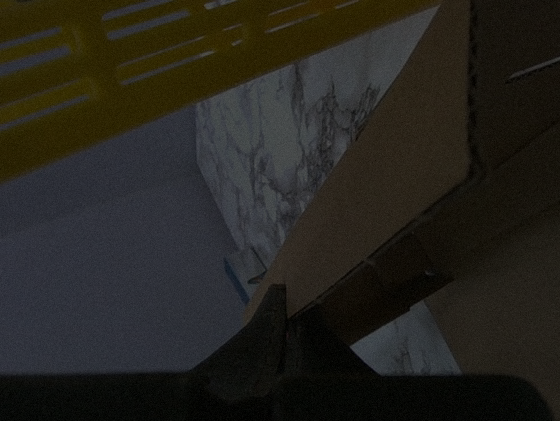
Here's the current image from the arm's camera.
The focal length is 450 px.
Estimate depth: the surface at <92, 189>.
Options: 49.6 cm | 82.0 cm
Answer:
82.0 cm
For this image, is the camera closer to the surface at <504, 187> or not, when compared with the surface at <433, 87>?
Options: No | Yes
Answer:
No
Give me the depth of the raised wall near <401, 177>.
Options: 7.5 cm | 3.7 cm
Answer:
7.5 cm
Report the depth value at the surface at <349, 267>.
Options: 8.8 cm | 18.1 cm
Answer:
8.8 cm
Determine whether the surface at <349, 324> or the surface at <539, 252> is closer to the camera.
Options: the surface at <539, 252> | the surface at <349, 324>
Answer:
the surface at <539, 252>
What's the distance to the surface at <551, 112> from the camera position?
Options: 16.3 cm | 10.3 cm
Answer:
16.3 cm
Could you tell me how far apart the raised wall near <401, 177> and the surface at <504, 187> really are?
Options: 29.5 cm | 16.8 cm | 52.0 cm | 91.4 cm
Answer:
16.8 cm
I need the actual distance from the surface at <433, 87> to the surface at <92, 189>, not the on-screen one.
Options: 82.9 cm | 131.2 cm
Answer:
82.9 cm
